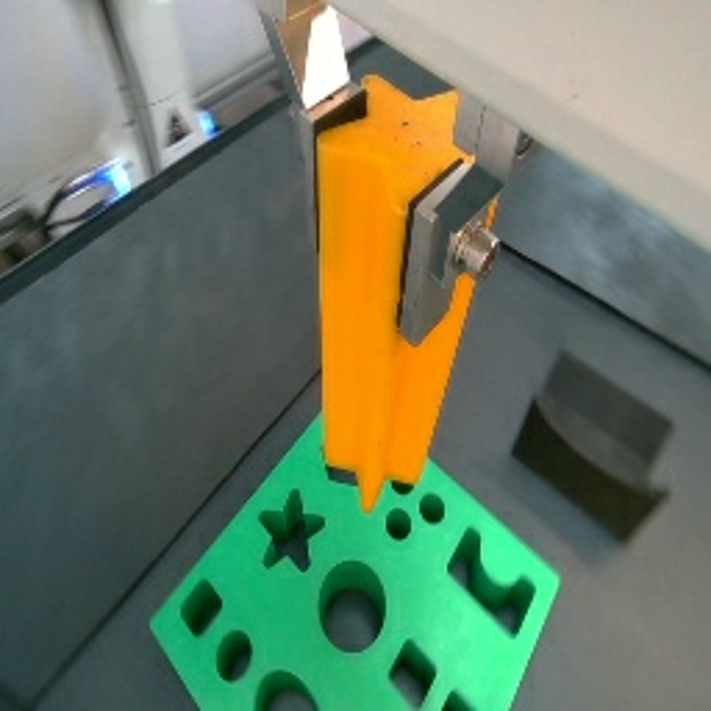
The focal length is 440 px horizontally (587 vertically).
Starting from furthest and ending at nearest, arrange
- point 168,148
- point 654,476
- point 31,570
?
point 168,148 → point 654,476 → point 31,570

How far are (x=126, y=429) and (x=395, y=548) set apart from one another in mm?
251

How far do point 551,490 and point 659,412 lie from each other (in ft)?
0.409

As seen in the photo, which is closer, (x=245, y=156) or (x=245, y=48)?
(x=245, y=156)

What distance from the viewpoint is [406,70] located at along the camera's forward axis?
598 mm

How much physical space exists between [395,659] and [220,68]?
0.990 m

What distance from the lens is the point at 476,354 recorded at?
1.723ft

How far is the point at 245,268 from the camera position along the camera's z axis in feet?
1.508

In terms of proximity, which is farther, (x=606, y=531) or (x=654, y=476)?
(x=654, y=476)

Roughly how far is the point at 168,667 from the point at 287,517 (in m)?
0.132

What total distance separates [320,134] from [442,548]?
0.296 m

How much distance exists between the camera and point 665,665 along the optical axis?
1.172 ft

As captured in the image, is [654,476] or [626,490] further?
[654,476]

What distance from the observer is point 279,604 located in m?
0.336

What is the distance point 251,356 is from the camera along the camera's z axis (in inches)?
18.09

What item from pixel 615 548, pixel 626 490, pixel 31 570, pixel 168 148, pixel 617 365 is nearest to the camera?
pixel 31 570

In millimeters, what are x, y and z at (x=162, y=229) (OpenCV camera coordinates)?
(-176, -93, 414)

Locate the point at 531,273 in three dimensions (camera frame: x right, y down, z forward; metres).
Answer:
(0.254, -0.088, 0.596)

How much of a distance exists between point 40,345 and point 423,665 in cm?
36.1

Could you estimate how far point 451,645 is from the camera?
0.321 m

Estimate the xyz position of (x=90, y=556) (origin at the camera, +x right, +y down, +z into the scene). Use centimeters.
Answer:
(-22.0, 12.8, 37.0)

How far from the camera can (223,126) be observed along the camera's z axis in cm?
85.5

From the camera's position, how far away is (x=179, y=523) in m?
0.413
